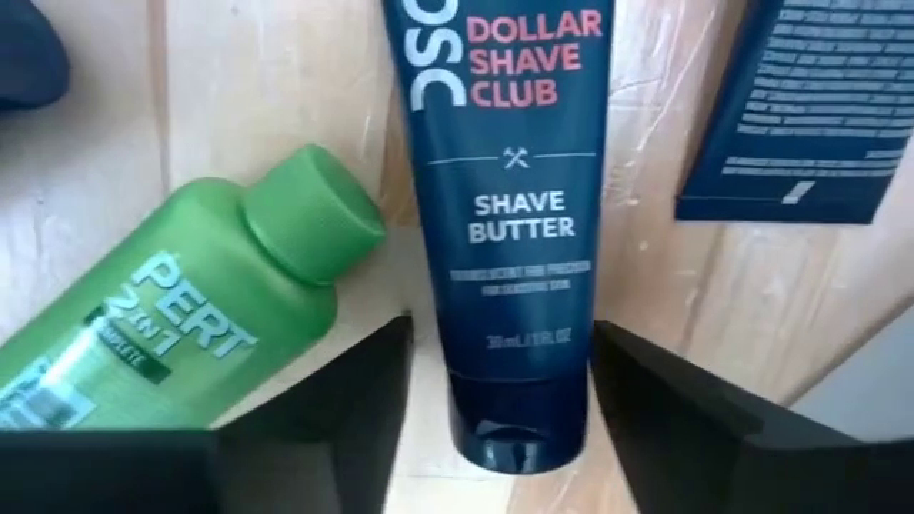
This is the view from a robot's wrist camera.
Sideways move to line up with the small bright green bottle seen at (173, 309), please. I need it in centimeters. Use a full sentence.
The lateral move that lines the hand up with the small bright green bottle seen at (173, 309) is 6.0 centimeters to the left.
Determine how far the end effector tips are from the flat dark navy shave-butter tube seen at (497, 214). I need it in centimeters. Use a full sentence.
The Euclidean distance from the gripper fingertips to the flat dark navy shave-butter tube seen at (497, 214) is 3.9 centimeters.
